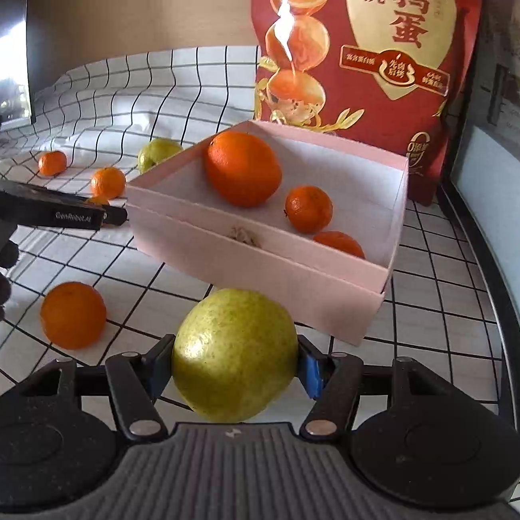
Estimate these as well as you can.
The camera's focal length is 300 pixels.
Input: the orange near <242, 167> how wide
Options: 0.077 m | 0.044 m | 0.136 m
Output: 0.077 m
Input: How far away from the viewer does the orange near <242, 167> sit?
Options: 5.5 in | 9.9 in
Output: 9.9 in
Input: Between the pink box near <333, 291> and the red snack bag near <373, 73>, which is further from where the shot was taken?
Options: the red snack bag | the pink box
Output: the red snack bag
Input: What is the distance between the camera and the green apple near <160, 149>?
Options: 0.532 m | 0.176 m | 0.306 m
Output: 0.306 m
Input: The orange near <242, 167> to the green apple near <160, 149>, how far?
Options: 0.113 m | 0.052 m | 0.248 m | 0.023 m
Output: 0.113 m
